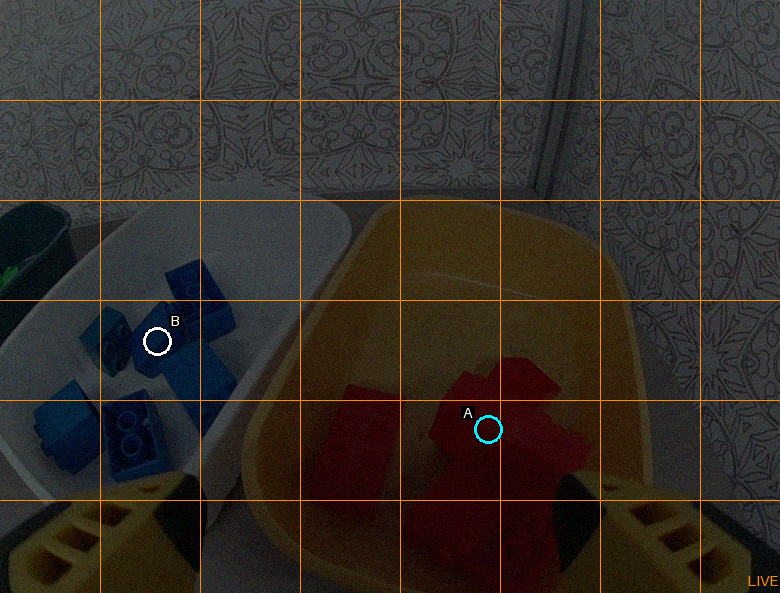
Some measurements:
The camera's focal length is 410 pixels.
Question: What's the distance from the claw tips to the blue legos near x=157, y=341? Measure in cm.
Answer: Close to 18.7 centimeters.

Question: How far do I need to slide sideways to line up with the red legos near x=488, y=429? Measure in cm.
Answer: Something like 3.8 centimeters to the right.

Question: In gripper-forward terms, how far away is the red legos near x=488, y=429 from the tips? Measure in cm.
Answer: Estimated 5.3 centimeters.

